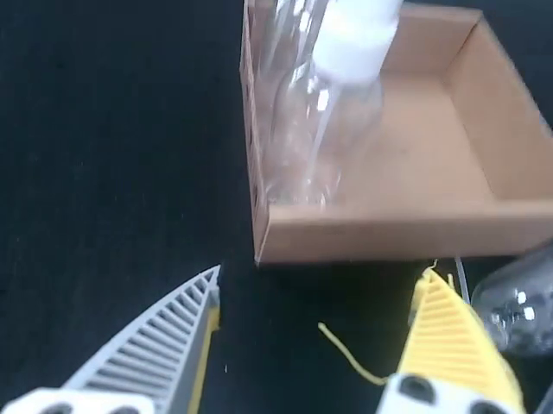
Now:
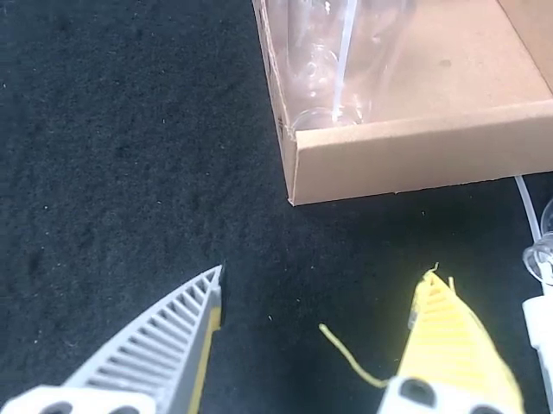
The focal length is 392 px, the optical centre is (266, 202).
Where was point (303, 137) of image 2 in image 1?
[276, 211]
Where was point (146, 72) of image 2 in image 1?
[131, 117]
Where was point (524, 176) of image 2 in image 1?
[462, 258]
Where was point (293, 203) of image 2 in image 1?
[258, 261]
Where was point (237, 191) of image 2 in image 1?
[206, 244]
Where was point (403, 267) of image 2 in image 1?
[352, 333]
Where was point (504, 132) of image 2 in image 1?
[447, 224]
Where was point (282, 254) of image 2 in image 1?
[243, 310]
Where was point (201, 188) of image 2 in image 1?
[173, 237]
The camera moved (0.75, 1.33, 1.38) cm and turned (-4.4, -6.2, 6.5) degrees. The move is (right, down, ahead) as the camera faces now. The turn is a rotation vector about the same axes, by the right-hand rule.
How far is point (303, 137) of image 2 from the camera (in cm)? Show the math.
In image 1: (276, 211)
Lens distortion: small
With the camera's turn undone = (276, 211) rotated by (4.4, 6.2, -6.5) degrees = (318, 177)
Shift in y = 177 - 137 = 40 px
Pixels from centre = 177 - 202 = -25 px
Depth = (focal length × move down - pixels from centre × move ahead) / shift = (392 × 1.33 - (-25) × 1.38) / 40 = (521.36 - (-34.5)) / 40 = 555.86 / 40 = 13.9 cm
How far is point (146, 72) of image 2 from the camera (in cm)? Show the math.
In image 1: (131, 117)
Lens distortion: small
With the camera's turn undone = (131, 117) rotated by (4.4, 6.2, -6.5) degrees = (165, 102)
Shift in y = 102 - 72 = 30 px
Pixels from centre = 102 - 202 = -100 px
Depth = (focal length × move down - pixels from centre × move ahead) / shift = (392 × 1.33 - (-100) × 1.38) / 30 = (521.36 - (-138)) / 30 = 659.36 / 30 = 22.0 cm
